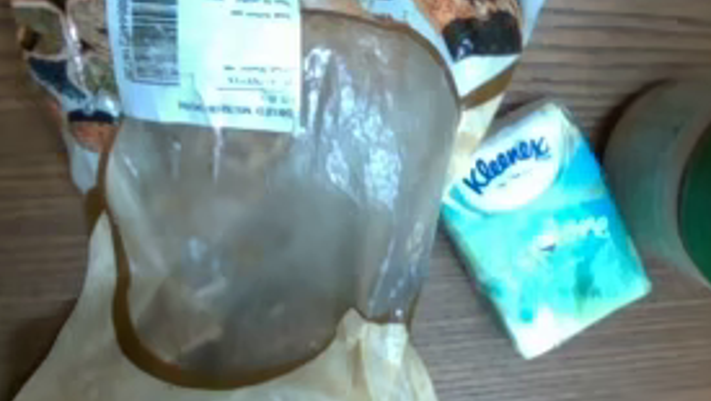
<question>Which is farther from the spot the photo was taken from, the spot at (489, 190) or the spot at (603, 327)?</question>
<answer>spot at (603, 327)</answer>
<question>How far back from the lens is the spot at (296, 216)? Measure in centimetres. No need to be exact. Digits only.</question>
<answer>25</answer>
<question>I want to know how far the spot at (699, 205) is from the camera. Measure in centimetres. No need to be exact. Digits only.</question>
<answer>23</answer>
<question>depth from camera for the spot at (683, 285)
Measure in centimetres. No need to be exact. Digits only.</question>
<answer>31</answer>
